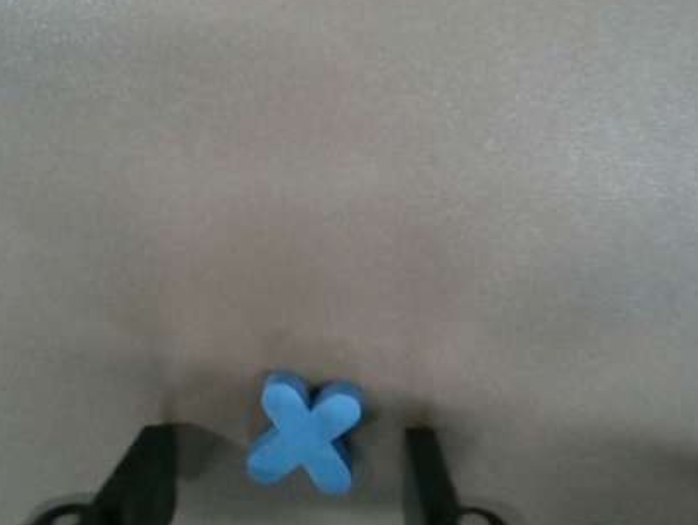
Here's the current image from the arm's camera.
Given 8 cm, is point (301, 116) nearer the camera than that?
No.
is point (244, 486) more distant from the lens than point (14, 119)
Yes.
What depth does the camera see point (494, 140) at (cm)?
Around 14 cm.
Say the depth of point (473, 367). Answer in cm.
Around 16 cm.
Depth to point (659, 73), please. Answer in cm.
Around 14 cm.
how far away is point (494, 140) from point (301, 116)
Answer in cm.
Around 4 cm.
